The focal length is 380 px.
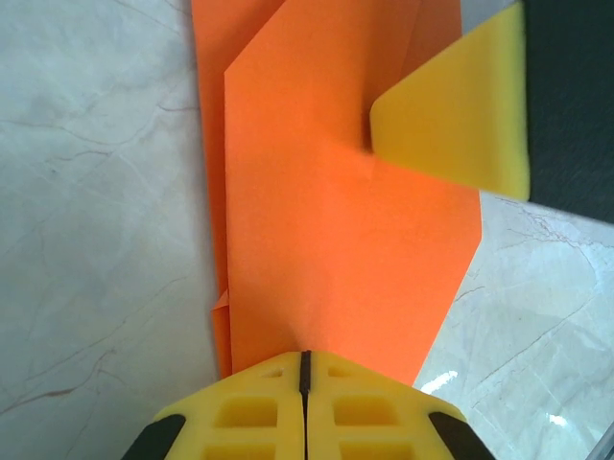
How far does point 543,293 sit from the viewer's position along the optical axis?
0.170 metres

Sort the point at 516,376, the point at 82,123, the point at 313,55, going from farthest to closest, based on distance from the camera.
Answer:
the point at 516,376
the point at 313,55
the point at 82,123

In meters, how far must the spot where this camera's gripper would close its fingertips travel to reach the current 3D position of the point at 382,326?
0.030

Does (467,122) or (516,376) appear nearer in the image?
(467,122)

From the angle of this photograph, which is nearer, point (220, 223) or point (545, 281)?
point (220, 223)

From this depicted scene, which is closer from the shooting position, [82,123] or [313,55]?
[82,123]

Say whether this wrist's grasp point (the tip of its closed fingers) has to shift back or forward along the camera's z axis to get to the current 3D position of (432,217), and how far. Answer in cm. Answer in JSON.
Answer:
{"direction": "forward", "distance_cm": 2.6}

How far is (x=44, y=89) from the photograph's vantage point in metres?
0.062

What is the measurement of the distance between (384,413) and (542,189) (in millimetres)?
50

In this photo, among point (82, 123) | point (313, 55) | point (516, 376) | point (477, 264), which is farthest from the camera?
point (516, 376)

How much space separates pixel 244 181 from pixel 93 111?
1.22 inches

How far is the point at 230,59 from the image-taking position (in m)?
0.079

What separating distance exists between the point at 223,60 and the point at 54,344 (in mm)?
63

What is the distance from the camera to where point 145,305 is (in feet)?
0.241

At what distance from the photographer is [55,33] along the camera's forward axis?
2.47 inches

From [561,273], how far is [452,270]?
0.091 m

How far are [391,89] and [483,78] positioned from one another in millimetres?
23

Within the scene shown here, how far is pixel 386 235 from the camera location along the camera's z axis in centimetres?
10.8

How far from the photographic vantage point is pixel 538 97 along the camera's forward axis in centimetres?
6.5

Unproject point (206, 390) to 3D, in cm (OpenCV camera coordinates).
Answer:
(-1.8, 3.0, 7.0)

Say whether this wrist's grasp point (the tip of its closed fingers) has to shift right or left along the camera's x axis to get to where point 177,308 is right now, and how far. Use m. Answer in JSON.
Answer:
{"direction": "left", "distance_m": 0.026}

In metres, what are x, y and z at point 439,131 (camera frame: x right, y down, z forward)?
(0.029, -0.021, 0.079)

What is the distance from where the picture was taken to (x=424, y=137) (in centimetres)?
8.2

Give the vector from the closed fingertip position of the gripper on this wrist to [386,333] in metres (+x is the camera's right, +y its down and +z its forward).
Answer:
(0.024, -0.004, 0.019)

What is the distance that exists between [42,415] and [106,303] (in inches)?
0.84

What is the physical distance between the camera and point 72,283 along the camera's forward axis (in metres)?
0.066

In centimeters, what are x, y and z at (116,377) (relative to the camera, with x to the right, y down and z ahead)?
(-3.5, 2.8, 7.1)
